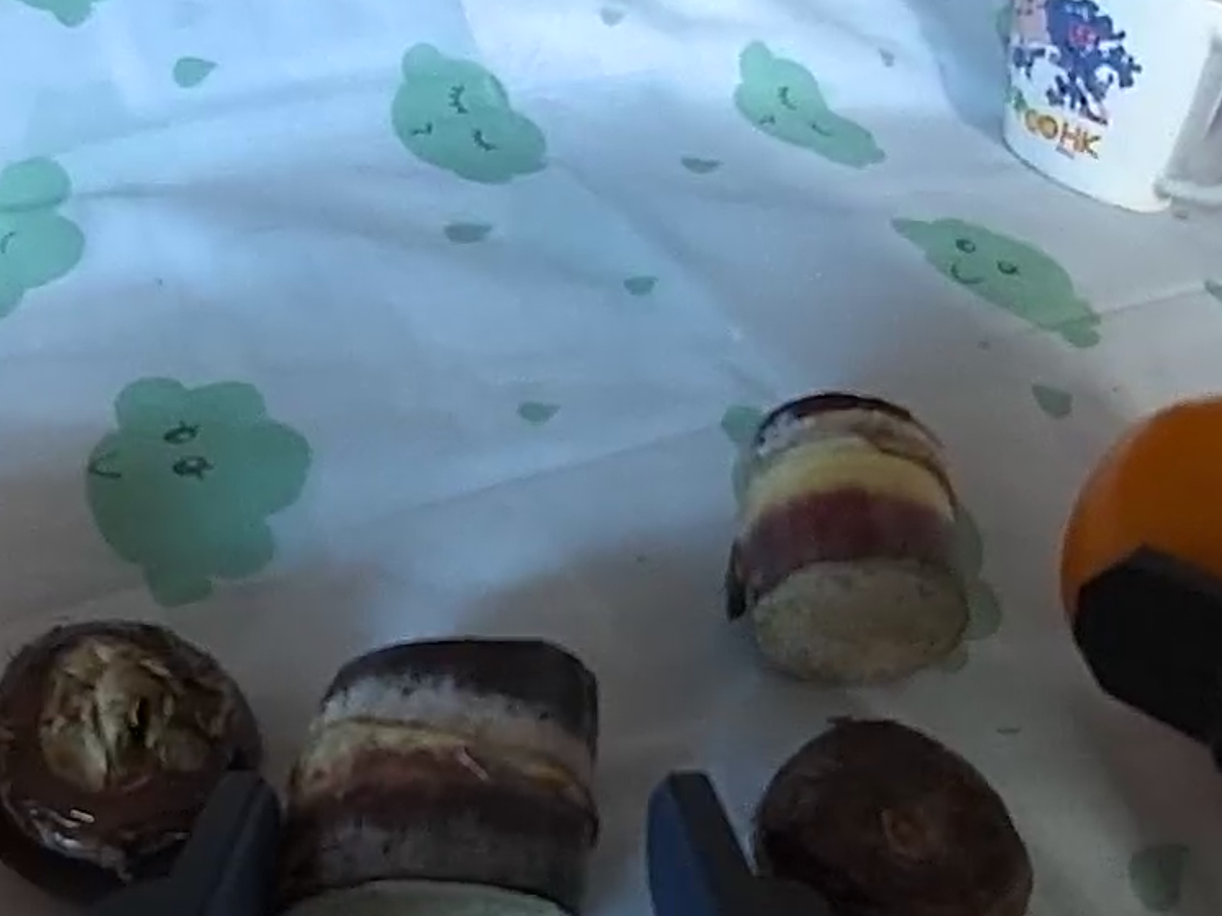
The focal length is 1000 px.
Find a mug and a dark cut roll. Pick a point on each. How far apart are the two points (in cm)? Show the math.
Mug: at (1123, 30), depth ≈ 24.4 cm
Dark cut roll: at (440, 835), depth ≈ 10.4 cm
Offset in the image plane ≈ 29.8 cm
Depth offset = 24.4 - 10.4 = 14.0 cm
Straight-line distance = √(offset in the image plane² + depth offset²) = √(29.8² + 14.0²) = 32.9 cm
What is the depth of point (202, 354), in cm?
22.2
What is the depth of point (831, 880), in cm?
11.0
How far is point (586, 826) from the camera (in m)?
0.11
